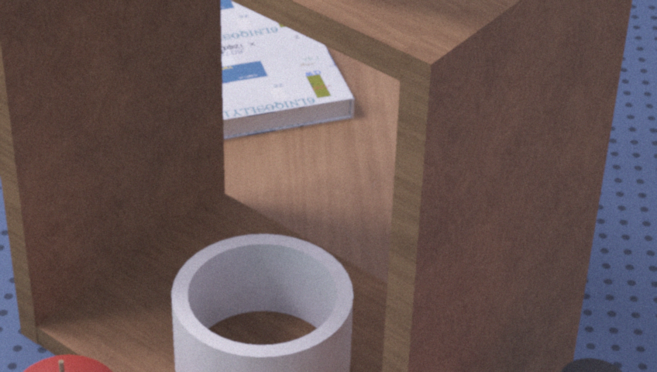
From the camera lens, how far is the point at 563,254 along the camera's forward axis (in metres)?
0.76

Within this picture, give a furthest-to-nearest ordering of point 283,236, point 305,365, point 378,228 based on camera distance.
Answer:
point 378,228
point 283,236
point 305,365

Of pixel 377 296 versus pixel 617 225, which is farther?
pixel 617 225

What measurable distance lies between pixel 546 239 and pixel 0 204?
1.236 feet

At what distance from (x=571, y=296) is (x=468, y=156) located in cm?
18.3

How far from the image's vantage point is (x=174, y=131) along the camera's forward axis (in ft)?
2.94

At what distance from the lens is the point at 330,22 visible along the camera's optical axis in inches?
23.81

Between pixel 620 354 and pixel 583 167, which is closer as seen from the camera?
pixel 583 167

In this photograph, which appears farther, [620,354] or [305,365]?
[620,354]

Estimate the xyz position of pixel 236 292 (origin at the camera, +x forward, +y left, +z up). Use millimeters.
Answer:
(872, 49, -57)

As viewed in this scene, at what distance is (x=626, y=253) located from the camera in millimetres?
951

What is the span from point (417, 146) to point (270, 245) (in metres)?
0.26

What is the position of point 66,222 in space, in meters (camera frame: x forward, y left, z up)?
(0.854, 0.138, -0.019)

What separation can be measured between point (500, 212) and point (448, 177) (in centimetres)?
6.1

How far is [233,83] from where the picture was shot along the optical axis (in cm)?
104.7

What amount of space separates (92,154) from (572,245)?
0.26m

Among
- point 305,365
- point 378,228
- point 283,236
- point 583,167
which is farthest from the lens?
point 378,228

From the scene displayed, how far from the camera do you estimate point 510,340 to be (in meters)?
0.76

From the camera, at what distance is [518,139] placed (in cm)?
66.8

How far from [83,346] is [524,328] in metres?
0.24

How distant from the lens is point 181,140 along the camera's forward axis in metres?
0.91

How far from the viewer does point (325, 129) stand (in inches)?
40.86

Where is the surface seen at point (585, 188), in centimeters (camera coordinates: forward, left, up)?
(75.0, -11.9, -0.1)
